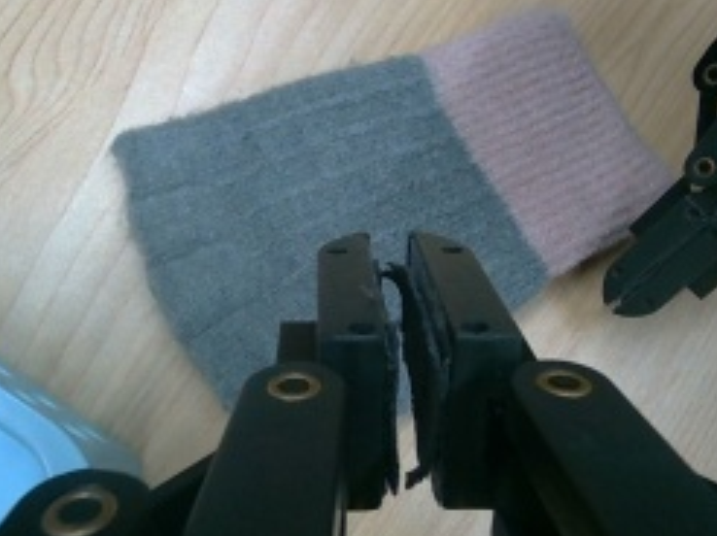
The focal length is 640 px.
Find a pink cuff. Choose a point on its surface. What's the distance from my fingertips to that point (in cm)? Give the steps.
Where the fingertips would meet: at (375, 272), depth: about 10.8 cm
Pink cuff: at (549, 141), depth: about 20.6 cm
Ahead = object depth - fingertip depth = 20.6 - 10.8 = 9.8 cm
Right of the fingertips: about 6.1 cm
Down from the fingertips: about -4.7 cm
Distance = sqrt(ahead^2 + right^2 + down^2) = sqrt(9.8^2 + 6.1^2 + (-4.7)^2) = 12.5 cm
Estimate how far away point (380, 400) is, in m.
0.085
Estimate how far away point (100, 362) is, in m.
0.186
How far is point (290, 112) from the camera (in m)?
0.199
